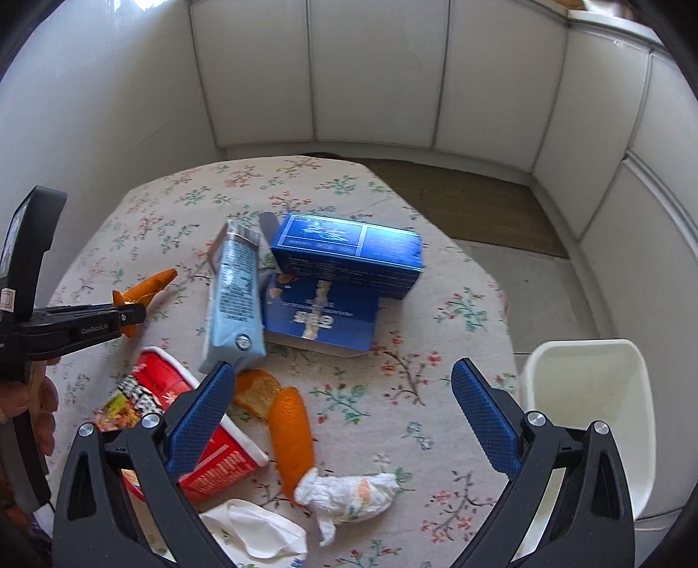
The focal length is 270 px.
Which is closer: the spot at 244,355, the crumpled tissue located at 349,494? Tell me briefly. It's the crumpled tissue located at 349,494.
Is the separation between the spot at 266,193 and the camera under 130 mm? nope
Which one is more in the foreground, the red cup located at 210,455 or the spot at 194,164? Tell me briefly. The red cup located at 210,455 is nearer.
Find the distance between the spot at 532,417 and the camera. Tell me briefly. Somewhere near 60 mm.
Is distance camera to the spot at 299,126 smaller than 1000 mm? yep
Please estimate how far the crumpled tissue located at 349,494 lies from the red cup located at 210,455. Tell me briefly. Roughly 82 mm in a straight line.
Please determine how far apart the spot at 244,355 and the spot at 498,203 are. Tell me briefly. Approximately 882 mm.
